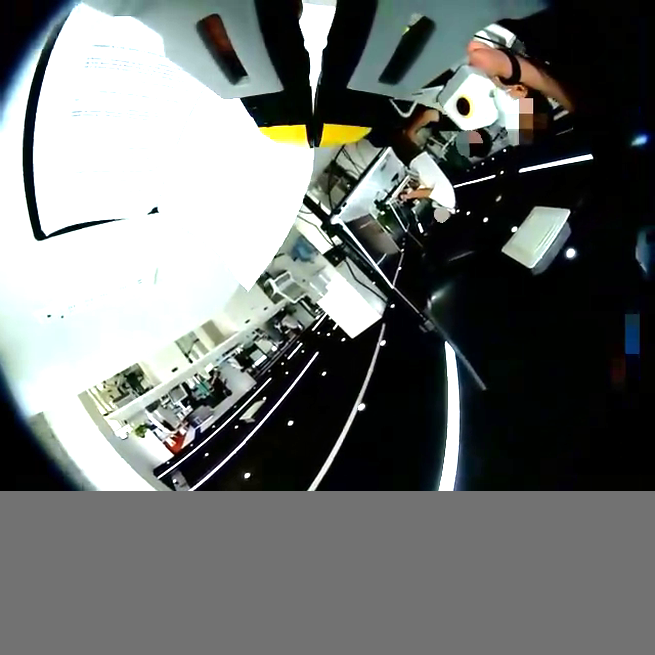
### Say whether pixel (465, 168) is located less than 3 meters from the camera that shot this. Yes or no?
No

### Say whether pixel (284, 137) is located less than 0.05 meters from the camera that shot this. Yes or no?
No

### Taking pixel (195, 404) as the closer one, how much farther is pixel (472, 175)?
It's 1.44 meters farther away.

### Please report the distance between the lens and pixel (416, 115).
1.13 meters or so.

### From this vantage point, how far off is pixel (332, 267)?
It's 4.44 meters away.

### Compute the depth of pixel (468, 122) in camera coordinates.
Approximately 0.17 meters.

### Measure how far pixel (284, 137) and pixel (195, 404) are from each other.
Looks like 5.22 meters.

